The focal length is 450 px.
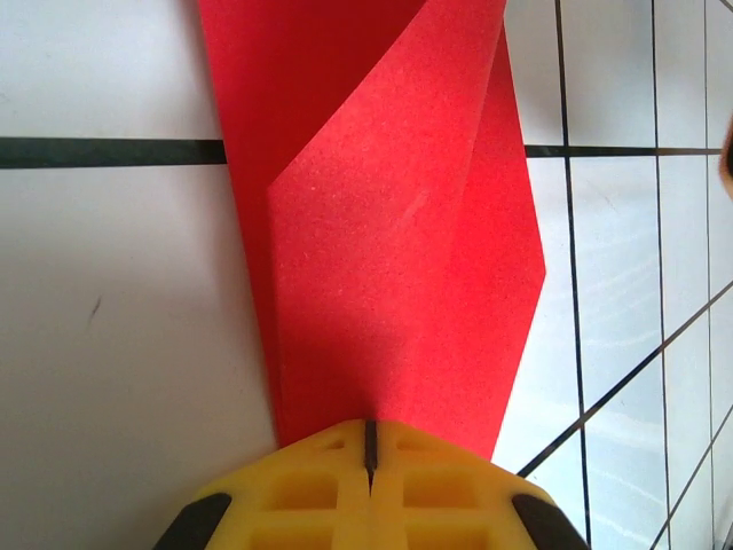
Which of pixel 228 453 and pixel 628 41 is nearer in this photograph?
pixel 228 453

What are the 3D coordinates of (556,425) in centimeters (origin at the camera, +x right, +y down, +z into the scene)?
(6.7, 5.2, 15.8)

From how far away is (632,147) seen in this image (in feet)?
0.656

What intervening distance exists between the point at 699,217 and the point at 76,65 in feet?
1.079

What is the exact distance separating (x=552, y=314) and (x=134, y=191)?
134 millimetres

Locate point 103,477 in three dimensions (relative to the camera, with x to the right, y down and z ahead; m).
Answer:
(-0.038, 0.029, 0.065)

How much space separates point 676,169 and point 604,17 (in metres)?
0.111

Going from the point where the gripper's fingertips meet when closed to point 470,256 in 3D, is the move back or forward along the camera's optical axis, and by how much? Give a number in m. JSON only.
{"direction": "forward", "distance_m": 0.025}

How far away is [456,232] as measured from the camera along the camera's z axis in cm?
11.4

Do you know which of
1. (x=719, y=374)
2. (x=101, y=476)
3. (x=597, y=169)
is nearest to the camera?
(x=101, y=476)

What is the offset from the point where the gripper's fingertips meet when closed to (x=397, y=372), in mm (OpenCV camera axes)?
(6, -14, 1)

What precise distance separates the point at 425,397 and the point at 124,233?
7.3 cm

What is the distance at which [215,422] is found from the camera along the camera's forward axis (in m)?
0.076

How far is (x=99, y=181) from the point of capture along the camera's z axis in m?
0.064

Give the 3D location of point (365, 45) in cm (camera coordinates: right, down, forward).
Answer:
(0.0, -4.3, 8.3)

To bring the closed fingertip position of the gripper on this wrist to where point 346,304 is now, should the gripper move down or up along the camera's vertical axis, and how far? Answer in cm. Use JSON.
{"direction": "up", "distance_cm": 2.9}

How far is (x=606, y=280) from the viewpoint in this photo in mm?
184

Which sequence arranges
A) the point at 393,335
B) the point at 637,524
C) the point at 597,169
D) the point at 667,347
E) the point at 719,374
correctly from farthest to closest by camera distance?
the point at 719,374, the point at 667,347, the point at 637,524, the point at 597,169, the point at 393,335

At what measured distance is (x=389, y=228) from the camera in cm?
8.8

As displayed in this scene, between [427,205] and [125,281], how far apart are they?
0.057 meters

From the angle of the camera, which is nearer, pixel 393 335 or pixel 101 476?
pixel 101 476

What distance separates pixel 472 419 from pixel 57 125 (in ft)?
0.360

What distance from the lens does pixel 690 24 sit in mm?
255

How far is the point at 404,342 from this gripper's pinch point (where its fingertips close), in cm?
2.2

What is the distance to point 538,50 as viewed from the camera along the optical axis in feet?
0.472

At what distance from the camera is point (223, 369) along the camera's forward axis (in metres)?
0.077

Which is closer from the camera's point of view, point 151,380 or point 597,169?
point 151,380
